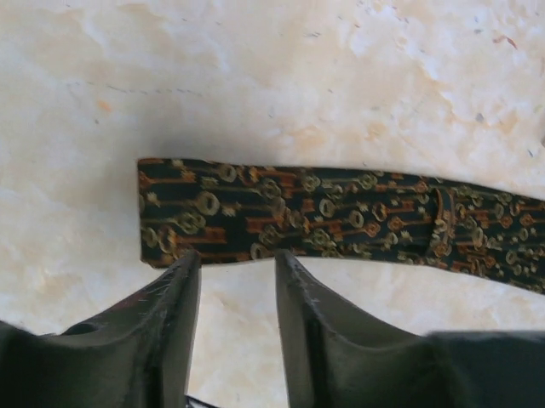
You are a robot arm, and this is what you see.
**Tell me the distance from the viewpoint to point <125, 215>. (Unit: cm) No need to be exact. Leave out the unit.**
20

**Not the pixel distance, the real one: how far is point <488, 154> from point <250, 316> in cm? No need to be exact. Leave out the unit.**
21

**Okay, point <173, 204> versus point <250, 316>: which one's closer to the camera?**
point <173, 204>

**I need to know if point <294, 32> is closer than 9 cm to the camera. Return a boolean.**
False

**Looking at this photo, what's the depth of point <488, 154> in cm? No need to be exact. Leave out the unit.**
28

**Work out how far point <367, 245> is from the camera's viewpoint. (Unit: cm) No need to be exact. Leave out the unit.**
24

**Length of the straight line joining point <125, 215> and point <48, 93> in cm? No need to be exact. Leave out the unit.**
7

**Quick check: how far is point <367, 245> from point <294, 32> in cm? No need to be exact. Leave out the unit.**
14

